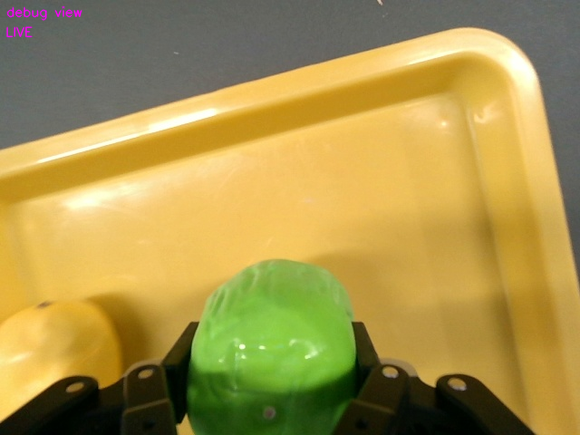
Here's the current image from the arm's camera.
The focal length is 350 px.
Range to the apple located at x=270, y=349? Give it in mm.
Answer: 122
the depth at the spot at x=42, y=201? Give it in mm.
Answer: 213
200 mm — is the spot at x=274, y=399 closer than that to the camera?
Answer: Yes
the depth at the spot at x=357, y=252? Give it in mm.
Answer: 209
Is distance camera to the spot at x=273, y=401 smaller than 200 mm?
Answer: Yes
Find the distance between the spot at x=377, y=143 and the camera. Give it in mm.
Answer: 204
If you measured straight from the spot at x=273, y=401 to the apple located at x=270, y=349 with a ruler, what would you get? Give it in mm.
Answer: 17
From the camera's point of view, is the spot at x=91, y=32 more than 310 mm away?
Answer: No
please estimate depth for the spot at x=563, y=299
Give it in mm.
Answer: 183
